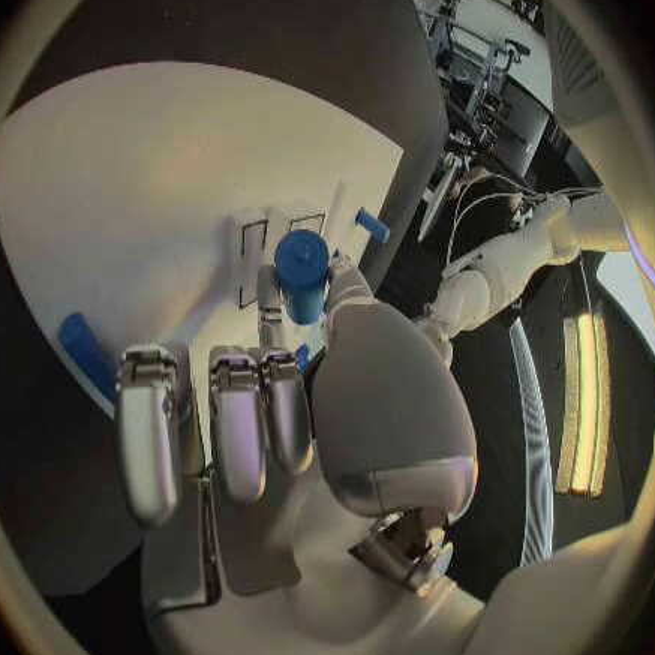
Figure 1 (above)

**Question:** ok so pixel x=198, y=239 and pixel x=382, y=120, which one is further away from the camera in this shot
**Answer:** It would be pixel x=382, y=120.

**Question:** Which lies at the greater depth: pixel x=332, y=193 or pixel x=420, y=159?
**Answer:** The farther one is pixel x=420, y=159.

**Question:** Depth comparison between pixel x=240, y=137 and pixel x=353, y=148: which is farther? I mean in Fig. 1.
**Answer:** Pixel x=353, y=148 is farther.

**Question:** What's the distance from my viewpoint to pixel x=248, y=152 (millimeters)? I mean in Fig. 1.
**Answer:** It's roughly 88 millimeters from the lens.

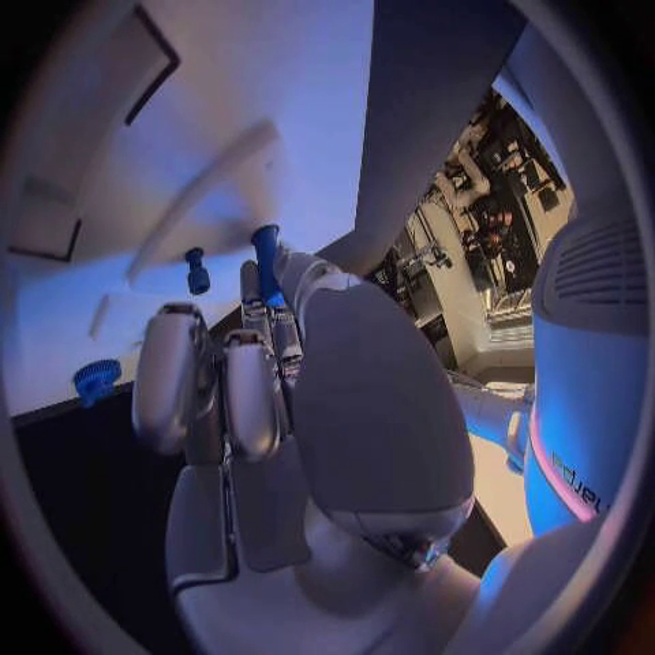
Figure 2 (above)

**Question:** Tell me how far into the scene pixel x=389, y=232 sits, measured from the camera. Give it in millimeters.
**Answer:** Maybe 308 millimeters.

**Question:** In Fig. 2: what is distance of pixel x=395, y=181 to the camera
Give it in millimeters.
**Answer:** It's 156 millimeters away.

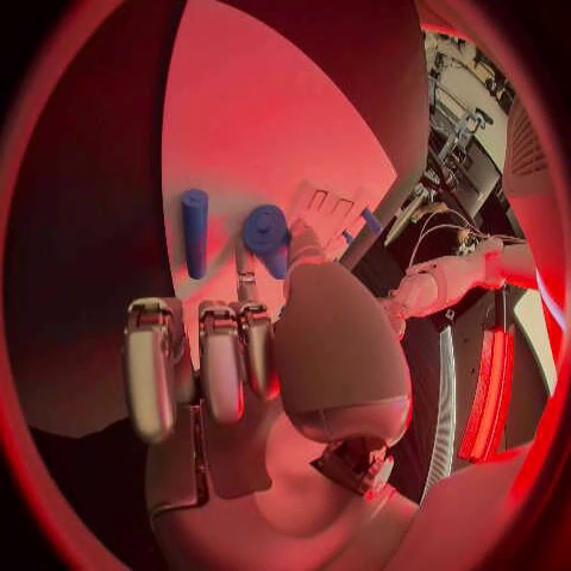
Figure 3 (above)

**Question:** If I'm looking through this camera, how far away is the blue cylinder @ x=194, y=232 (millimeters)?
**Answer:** I'd estimate 78 millimeters.

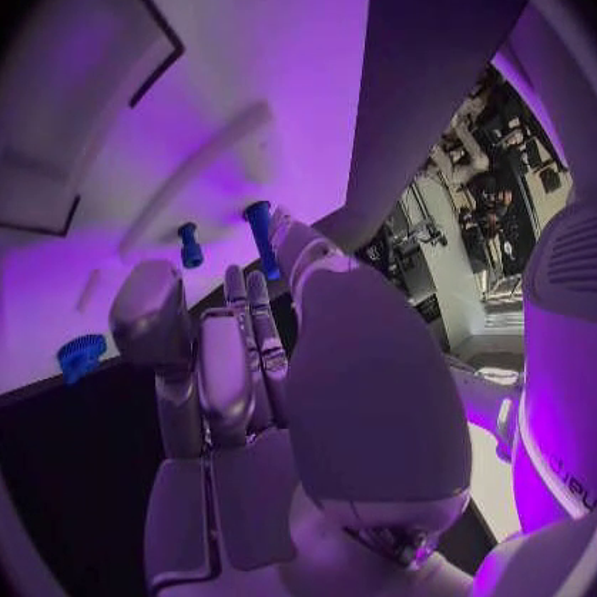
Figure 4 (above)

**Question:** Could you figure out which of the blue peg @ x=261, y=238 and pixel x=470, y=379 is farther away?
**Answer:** Pixel x=470, y=379 is more distant.

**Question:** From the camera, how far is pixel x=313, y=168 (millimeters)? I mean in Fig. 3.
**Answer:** I'd estimate 120 millimeters.

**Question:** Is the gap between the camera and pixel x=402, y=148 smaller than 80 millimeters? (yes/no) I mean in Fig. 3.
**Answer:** no

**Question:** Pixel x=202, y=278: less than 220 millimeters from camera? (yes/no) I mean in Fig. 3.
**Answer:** yes

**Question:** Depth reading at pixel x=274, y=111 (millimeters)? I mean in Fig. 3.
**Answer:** 70 millimeters from the camera.

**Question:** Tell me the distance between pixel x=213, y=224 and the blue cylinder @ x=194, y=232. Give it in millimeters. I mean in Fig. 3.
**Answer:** Around 26 millimeters, point to point.

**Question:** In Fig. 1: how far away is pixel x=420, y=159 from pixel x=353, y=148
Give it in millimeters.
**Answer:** It's about 297 millimeters.

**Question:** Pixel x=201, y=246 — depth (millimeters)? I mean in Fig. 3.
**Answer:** About 87 millimeters.

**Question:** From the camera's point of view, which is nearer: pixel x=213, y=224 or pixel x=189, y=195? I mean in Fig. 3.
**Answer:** Pixel x=189, y=195 is nearer the lens.

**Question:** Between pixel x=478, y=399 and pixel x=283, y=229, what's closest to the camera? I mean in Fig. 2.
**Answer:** Pixel x=283, y=229.

